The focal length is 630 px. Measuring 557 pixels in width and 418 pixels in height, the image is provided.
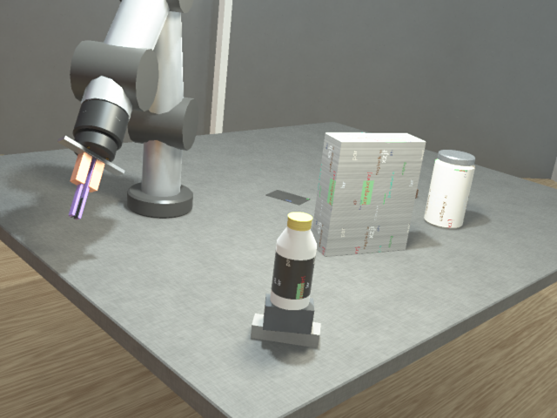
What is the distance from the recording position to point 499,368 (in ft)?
6.414

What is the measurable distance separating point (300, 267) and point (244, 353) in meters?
0.130

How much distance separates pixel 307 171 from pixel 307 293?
2.672 feet

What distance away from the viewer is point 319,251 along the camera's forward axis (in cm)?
111.4

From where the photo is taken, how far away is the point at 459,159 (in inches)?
49.10

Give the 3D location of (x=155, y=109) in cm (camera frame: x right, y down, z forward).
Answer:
(-22.0, -17.8, 112.9)

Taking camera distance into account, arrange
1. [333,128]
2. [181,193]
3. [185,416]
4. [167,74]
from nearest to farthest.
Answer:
1. [167,74]
2. [181,193]
3. [185,416]
4. [333,128]

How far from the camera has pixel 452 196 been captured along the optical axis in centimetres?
126.9

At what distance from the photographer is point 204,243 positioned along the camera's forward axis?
1.097 m

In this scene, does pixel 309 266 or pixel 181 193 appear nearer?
pixel 309 266

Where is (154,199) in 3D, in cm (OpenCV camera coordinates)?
(-23.0, -1.7, 117.4)

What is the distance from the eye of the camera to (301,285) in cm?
78.5

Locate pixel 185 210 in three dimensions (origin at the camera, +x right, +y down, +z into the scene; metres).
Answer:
(-0.177, 0.002, 1.207)

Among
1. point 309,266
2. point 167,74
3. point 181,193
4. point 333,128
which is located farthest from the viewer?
point 333,128

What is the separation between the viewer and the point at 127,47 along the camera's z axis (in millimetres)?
957

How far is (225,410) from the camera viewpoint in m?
0.682

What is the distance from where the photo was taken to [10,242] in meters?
1.055

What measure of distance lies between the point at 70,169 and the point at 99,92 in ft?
1.710

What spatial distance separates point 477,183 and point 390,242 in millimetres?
617

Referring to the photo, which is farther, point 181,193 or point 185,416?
point 185,416

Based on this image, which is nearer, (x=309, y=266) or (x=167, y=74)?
(x=309, y=266)

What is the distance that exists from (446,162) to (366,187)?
262mm

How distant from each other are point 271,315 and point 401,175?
1.384 feet
